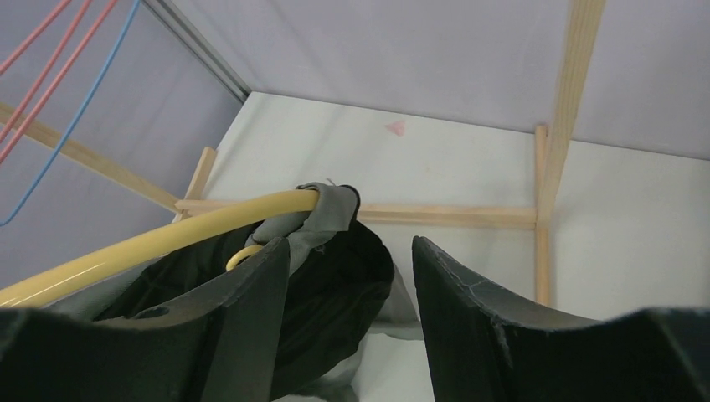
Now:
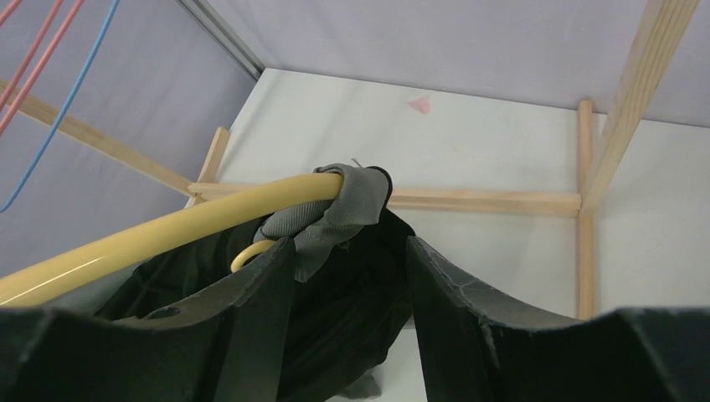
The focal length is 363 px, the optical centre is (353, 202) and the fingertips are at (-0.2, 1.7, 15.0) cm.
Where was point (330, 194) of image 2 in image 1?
[309, 207]
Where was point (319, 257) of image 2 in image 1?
[298, 259]
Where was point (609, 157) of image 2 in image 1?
[551, 175]
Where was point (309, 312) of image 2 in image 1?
[291, 307]
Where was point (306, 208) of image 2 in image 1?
[288, 217]
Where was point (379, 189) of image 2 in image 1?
[349, 203]
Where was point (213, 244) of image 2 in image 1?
[210, 247]
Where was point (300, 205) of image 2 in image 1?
[283, 215]
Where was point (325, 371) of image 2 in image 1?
[299, 357]
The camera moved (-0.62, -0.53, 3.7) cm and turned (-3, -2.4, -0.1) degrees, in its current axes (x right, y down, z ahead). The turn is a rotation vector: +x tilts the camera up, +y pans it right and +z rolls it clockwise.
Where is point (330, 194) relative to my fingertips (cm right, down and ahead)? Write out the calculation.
Same point in image 1: (309, 207)
Lens distortion: small
With the camera's turn undone = (309, 207) rotated by (3, 2.4, 0.1) degrees = (324, 188)
Parallax in x = 324 - 330 = -6 px, too small to triangulate
Depth by eye ≈ 14.4 cm
Right of the camera = (x - centre x) × depth / focal length = (330 - 353) × 14.4 / 363 = -0.9 cm
Down from the camera = (y - centre y) × depth / focal length = (194 - 202) × 14.4 / 363 = -0.3 cm
From the fingertips = (right, down, depth) - fingertips = (-0.9, -0.3, 14.4) - (-0.2, 1.7, 15.0) = (-0.7, -2.0, -0.6) cm
Between the fingers? maybe
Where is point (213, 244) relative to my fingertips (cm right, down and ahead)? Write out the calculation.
Same point in image 1: (210, 247)
Lens distortion: small
With the camera's turn undone = (210, 247) rotated by (3, 2.4, 0.1) degrees = (228, 227)
Parallax in y = 227 - 244 = -17 px
Pixels from centre = 227 - 202 = 25 px
Depth = (focal length × move down - pixels from centre × move ahead) / parallax = (363 × (-0.53) - 25 × 3.7) / (-17) = (-192.39 - 92.5) / (-17) = -284.89 / (-17) = 16.8 cm
Right of the camera = (x - centre x) × depth / focal length = (213 - 353) × 16.8 / 363 = -6.5 cm
Down from the camera = (y - centre y) × depth / focal length = (244 - 202) × 16.8 / 363 = 1.9 cm
From the fingertips = (right, down, depth) - fingertips = (-6.5, 1.9, 16.8) - (-0.2, 1.7, 15.0) = (-6.3, 0.2, 1.8) cm
Between the fingers? no
